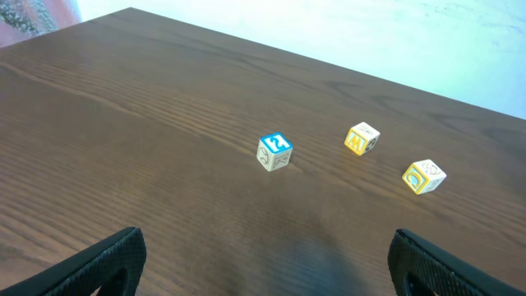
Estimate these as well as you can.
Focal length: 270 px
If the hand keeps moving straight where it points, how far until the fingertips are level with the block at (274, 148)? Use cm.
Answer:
20.1 cm.
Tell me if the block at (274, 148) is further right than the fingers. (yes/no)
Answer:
Yes.
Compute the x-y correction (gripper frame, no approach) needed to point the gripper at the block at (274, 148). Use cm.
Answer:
1.1 cm right / 6.1 cm down.
